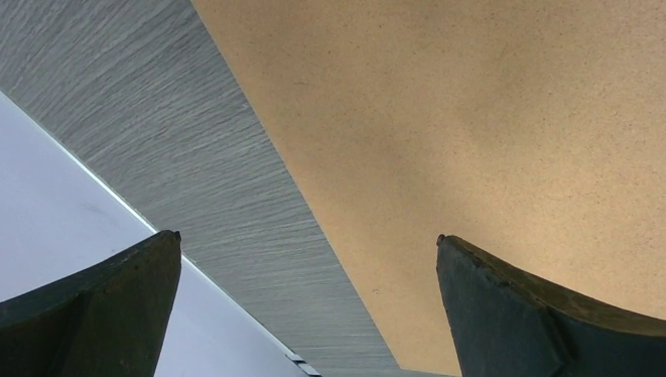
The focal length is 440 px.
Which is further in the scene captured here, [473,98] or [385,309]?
[385,309]

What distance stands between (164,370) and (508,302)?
364mm

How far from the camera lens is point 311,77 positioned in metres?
0.174

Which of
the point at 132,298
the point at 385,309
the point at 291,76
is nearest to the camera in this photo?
the point at 132,298

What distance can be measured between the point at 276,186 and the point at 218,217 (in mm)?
59

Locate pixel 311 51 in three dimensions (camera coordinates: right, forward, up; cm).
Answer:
(-0.8, 16.6, 5.2)

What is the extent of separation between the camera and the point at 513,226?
0.647ft

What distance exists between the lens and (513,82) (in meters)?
0.151

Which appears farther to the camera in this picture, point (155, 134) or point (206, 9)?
point (155, 134)

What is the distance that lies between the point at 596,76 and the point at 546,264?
0.099 m

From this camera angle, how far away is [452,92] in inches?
6.31

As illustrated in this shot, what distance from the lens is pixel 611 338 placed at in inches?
2.49

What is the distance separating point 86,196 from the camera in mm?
356

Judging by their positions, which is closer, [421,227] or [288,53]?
[288,53]

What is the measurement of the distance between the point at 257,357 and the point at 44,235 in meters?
0.243

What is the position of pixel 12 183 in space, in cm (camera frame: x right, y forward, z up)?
(-24.2, 31.6, 0.3)

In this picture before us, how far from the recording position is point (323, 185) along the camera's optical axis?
0.712 feet

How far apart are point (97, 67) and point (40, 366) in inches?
6.97

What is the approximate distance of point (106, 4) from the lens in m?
0.180

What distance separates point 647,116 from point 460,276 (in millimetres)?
85

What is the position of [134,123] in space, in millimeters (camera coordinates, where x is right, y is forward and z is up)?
(-107, 229, 35)

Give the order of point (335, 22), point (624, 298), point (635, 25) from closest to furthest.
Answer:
point (635, 25)
point (335, 22)
point (624, 298)

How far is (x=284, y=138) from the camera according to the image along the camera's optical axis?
0.665 ft
